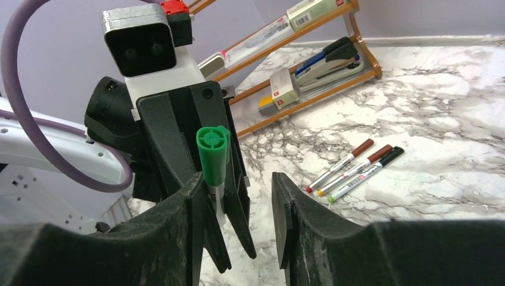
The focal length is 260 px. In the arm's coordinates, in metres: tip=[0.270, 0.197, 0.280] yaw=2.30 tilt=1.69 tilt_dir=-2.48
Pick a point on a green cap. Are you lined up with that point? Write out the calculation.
Green cap: pixel (212, 136)
Where the gripper would land, going straight down: below the image
Error right in the image ≈ 0.016 m
Error up in the image ≈ -0.022 m (measured in the arm's xy plane; from this camera angle, the point appears above the landing spot)
Image right, in the arm's axes = (cos(yaw), sin(yaw)) = (cos(2.30), sin(2.30)) = (-0.666, 0.746)
Image up, in the arm's axes = (-sin(yaw), cos(yaw)) = (-0.746, -0.666)
Move = error right · image right + error up · image up = 0.016 · (-0.666, 0.746) + (-0.022) · (-0.746, -0.666) = (0.006, 0.027) m
Goal = tip + move = (0.270, 0.197) + (0.006, 0.027) = (0.276, 0.224) m
Distance to move = √(0.006² + 0.027²) = 0.028 m
Lined up (within 0.02 m)? 0.028 ≥ 0.02, so no
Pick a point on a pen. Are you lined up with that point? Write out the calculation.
Pen: pixel (396, 152)
Where the gripper would land, going straight down: below the image
Error right in the image ≈ 0.121 m
Error up in the image ≈ 0.191 m
Image right, in the arm's axes = (cos(yaw), sin(yaw)) = (cos(2.30), sin(2.30)) = (-0.666, 0.746)
Image up, in the arm's axes = (-sin(yaw), cos(yaw)) = (-0.746, -0.666)
Move = error right · image right + error up · image up = 0.121 · (-0.666, 0.746) + 0.191 · (-0.746, -0.666) = (-0.223, -0.037) m
Goal = tip + move = (0.270, 0.197) + (-0.223, -0.037) = (0.047, 0.160) m
Distance to move = √((-0.223)² + (-0.037)²) = 0.226 m
Lined up (within 0.02 m)? 0.226 ≥ 0.02, so no
